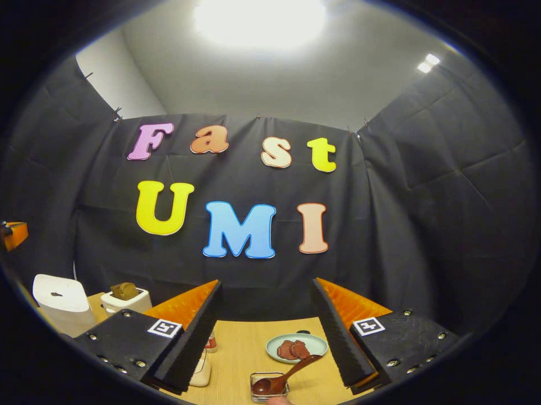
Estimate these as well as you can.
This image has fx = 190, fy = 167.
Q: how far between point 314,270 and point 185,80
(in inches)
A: 133.6
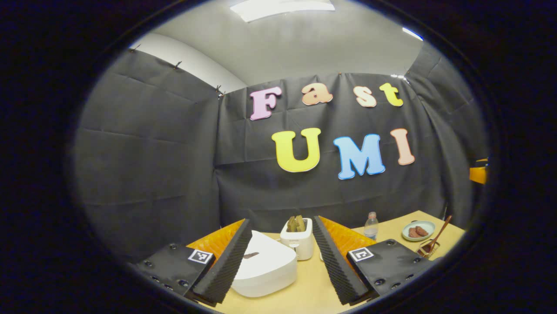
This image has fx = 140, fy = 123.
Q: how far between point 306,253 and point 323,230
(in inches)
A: 22.2
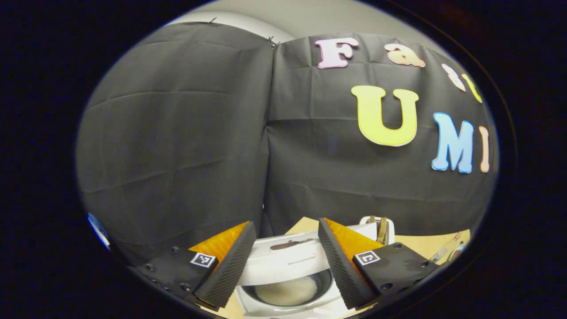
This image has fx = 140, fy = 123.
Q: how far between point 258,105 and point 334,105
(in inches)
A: 18.0
